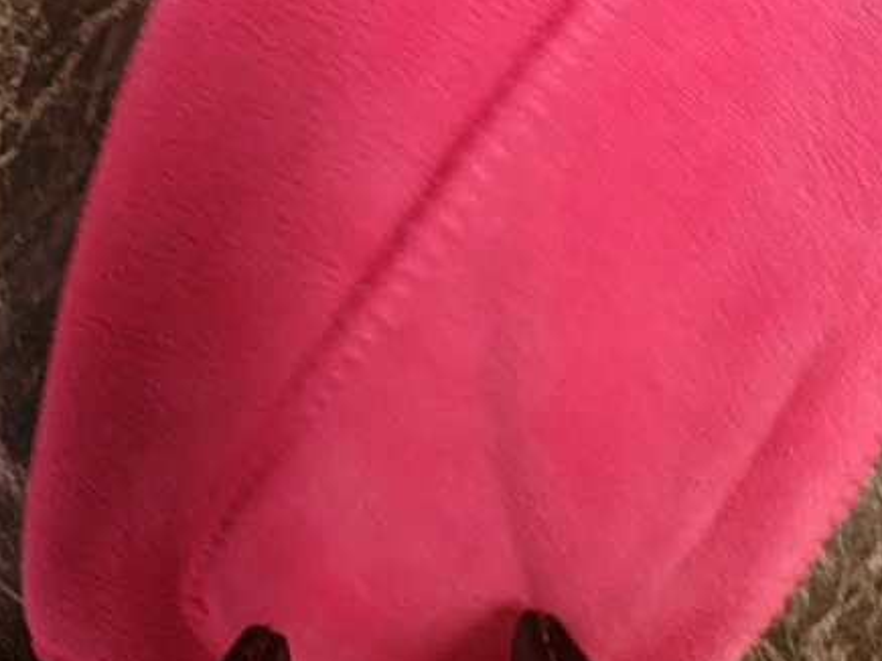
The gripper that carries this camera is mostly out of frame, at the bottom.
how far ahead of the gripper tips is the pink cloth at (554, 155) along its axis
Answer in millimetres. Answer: ~24 mm
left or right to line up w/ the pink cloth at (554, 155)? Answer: right
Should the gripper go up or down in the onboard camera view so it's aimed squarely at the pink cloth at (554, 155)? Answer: up
